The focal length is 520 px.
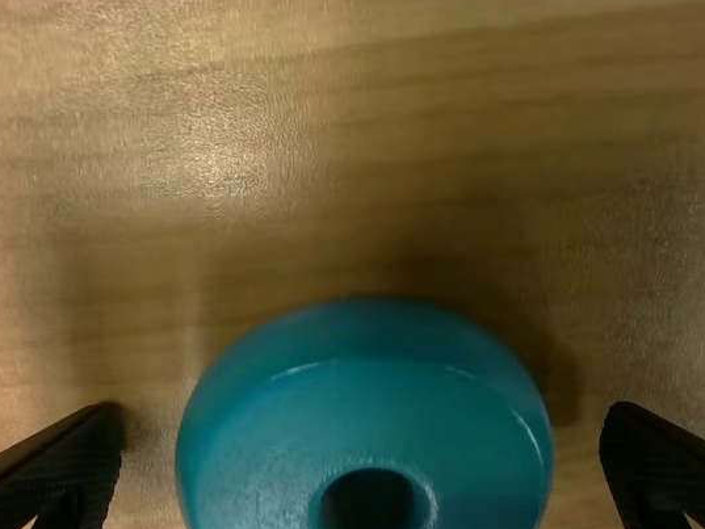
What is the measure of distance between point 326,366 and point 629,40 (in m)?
0.066

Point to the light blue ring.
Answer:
(260,460)

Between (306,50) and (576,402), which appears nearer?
(306,50)

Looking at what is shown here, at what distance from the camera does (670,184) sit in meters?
0.084

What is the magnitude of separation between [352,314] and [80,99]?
0.170ft

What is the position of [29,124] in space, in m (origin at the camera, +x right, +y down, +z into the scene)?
(-0.048, -0.021, 0.076)

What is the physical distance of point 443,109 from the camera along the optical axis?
7.8 centimetres

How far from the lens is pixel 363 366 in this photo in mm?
73

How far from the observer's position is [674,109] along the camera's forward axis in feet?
0.262

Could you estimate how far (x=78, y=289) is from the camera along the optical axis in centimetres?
8.6

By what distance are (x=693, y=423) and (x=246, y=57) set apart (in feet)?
0.356

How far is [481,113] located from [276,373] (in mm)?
50

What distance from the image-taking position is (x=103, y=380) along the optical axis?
92 millimetres

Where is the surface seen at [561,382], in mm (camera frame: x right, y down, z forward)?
(40, 22, 97)

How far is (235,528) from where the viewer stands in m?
0.081

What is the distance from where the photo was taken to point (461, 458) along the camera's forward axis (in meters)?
0.078

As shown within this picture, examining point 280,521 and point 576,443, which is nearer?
point 280,521
